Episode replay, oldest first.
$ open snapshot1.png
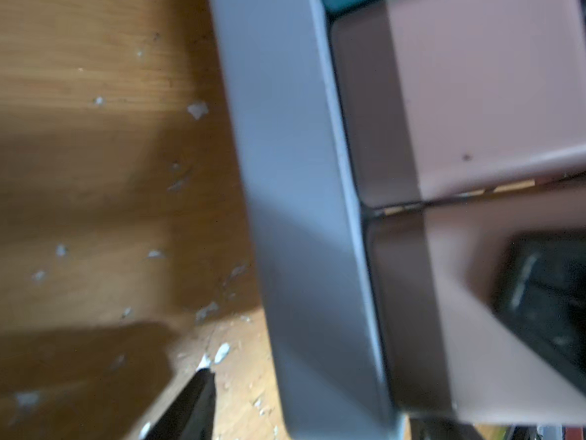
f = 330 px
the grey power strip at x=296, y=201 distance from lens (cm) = 7
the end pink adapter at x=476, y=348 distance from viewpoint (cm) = 7
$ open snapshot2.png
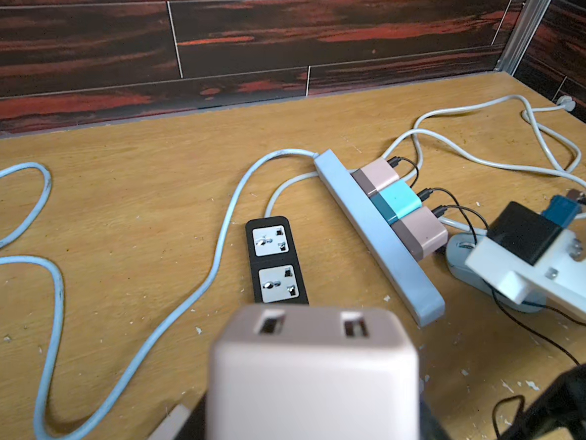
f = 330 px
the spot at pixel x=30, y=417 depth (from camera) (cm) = 28
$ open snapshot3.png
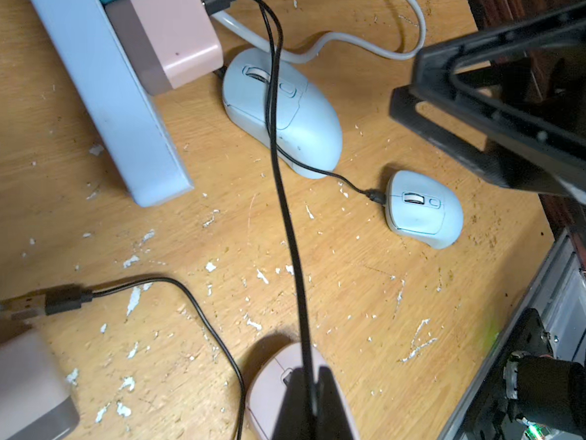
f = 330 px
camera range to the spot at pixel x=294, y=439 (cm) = 7
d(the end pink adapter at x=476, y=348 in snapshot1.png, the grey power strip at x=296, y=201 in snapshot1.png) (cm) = 5
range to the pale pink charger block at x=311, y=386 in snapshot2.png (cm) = 6
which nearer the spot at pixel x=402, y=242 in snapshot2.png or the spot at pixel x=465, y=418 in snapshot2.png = spot at pixel x=465, y=418 in snapshot2.png
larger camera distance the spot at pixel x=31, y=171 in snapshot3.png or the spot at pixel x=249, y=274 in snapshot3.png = spot at pixel x=249, y=274 in snapshot3.png
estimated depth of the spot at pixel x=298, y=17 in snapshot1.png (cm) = 7
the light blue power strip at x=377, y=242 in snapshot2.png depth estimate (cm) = 34
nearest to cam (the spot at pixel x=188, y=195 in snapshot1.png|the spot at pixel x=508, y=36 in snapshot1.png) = spot at pixel x=508, y=36 in snapshot1.png
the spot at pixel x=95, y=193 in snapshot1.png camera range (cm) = 9
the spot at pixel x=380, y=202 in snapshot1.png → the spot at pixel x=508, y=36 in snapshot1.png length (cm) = 4
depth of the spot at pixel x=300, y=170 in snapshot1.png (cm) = 7
